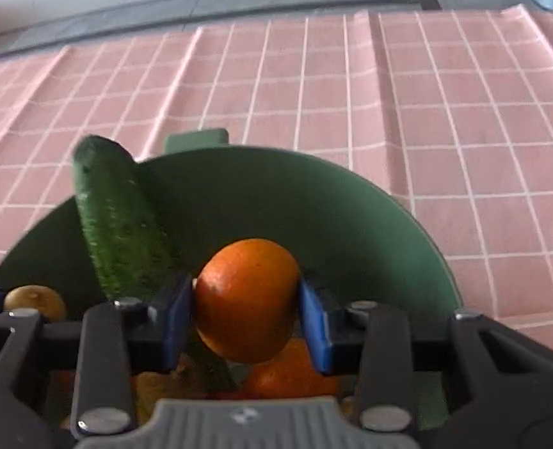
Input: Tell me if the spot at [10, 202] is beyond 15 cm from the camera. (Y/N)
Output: Y.
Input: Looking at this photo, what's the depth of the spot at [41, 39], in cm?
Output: 153.6 cm.
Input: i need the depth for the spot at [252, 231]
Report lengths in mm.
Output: 237 mm.
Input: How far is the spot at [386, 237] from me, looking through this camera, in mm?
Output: 187 mm.
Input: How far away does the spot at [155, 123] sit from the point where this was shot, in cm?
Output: 37.0 cm.
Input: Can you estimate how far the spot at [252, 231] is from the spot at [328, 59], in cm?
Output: 22.2 cm.
